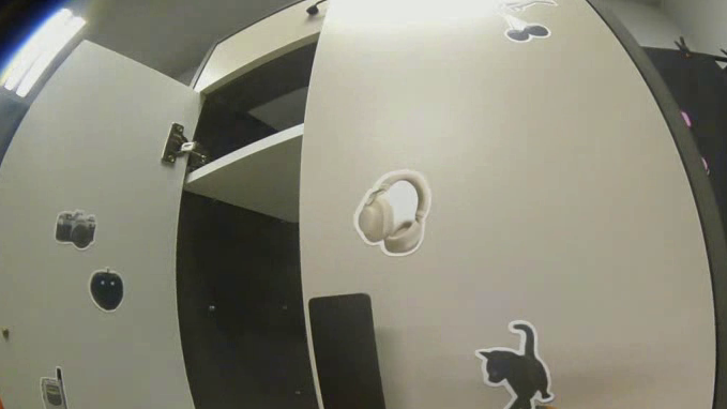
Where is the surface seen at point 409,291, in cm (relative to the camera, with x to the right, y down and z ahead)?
(2.6, 5.6, 18.6)

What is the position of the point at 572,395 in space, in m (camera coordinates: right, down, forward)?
(0.107, 0.112, 0.127)

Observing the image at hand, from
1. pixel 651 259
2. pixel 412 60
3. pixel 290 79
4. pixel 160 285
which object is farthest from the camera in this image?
pixel 290 79

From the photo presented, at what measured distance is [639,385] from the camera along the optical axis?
0.369 ft

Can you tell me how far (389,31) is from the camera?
283 mm

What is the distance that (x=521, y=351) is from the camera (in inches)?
5.84

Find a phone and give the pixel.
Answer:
[52, 399]

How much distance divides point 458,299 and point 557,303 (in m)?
0.055

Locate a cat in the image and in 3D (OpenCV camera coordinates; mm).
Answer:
[516, 367], at (78, 96, 146)

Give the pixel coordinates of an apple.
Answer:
(107, 288)

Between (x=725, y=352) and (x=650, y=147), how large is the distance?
0.515 feet

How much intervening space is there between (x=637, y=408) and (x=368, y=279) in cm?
18.3

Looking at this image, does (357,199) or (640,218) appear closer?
(640,218)

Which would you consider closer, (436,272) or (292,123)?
(436,272)

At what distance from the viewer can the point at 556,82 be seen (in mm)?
199

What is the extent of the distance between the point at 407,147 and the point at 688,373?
0.239 metres

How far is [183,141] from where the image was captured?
16.10 inches

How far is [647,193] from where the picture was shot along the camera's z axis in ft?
0.492

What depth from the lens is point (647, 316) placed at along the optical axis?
126 millimetres

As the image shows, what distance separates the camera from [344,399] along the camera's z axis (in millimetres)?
149
